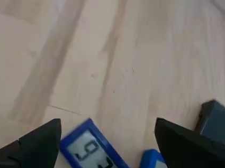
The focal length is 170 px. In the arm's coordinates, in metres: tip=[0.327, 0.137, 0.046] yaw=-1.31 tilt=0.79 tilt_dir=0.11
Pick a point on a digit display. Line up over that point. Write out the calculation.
Digit display: at (90, 158)
Spot straight below the gripper: (96, 135)
Error right in the image ≈ -0.005 m
Error up in the image ≈ -0.018 m
Image right, in the arm's axes = (cos(yaw), sin(yaw)) = (cos(-1.31), sin(-1.31)) = (0.258, -0.966)
Image up, in the arm's axes = (-sin(yaw), cos(yaw)) = (0.966, 0.258)
Move = error right × image right + error up × image up = -0.005 × (0.258, -0.966) + (-0.018) × (0.966, 0.258) = (-0.019, 0.000) m
Target = tip + move = (0.327, 0.137) + (-0.019, 0.000) = (0.308, 0.137) m
Distance to move = √((-0.019)² + 0.000²) = 0.019 m
Already lined up (within 0.02 m)? 0.019 < 0.02, so yes
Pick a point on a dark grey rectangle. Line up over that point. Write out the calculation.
Dark grey rectangle: at (220, 121)
Spot straight below the gripper: (96, 135)
Error right in the image ≈ 0.118 m
Error up in the image ≈ 0.014 m
Image right, in the arm's axes = (cos(yaw), sin(yaw)) = (cos(-1.31), sin(-1.31)) = (0.258, -0.966)
Image up, in the arm's axes = (-sin(yaw), cos(yaw)) = (0.966, 0.258)
Move = error right × image right + error up × image up = 0.118 × (0.258, -0.966) + 0.014 × (0.966, 0.258) = (0.044, -0.110) m
Target = tip + move = (0.327, 0.137) + (0.044, -0.110) = (0.371, 0.027) m
Distance to move = √(0.044² + (-0.110)²) = 0.118 m
Already lined up (within 0.02 m)? 0.118 ≥ 0.02, so no
